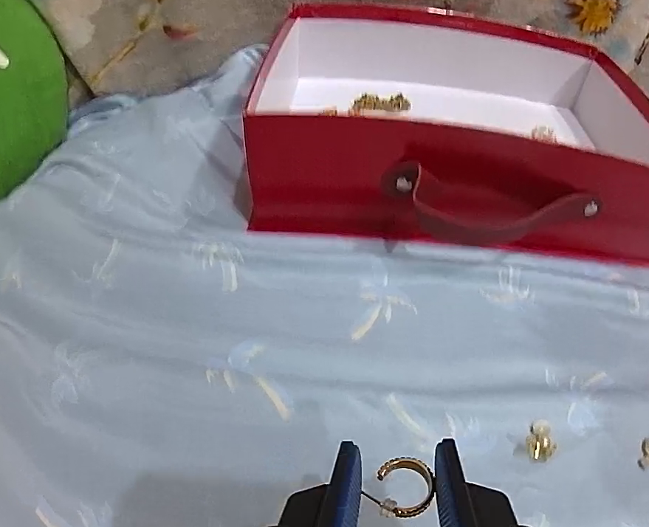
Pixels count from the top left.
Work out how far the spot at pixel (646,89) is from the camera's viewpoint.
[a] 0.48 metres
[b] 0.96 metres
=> [a] 0.48 metres
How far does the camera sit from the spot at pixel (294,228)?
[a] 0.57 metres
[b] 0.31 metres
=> [b] 0.31 metres
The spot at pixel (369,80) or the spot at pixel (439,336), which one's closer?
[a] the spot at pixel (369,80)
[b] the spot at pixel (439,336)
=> [b] the spot at pixel (439,336)
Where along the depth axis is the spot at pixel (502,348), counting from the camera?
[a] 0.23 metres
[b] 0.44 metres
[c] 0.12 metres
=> [a] 0.23 metres
